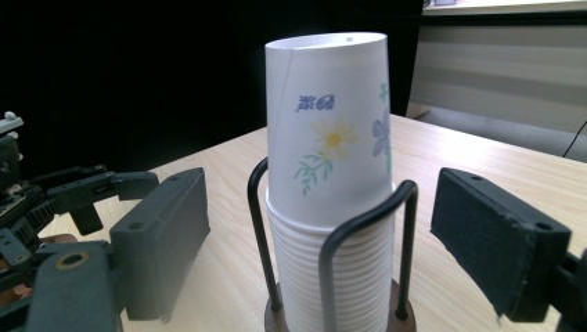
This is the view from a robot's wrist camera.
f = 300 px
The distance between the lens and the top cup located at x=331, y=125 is 12.2cm.
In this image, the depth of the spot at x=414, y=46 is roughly 127.6cm.
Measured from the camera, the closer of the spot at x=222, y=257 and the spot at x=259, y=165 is the spot at x=259, y=165.
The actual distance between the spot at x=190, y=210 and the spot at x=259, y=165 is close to 9.7cm.
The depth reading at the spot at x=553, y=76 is 117.4cm.
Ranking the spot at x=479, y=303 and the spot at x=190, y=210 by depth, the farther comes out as the spot at x=479, y=303.
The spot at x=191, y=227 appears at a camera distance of 8.6cm.
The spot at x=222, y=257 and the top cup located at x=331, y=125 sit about 21.8cm from each other.
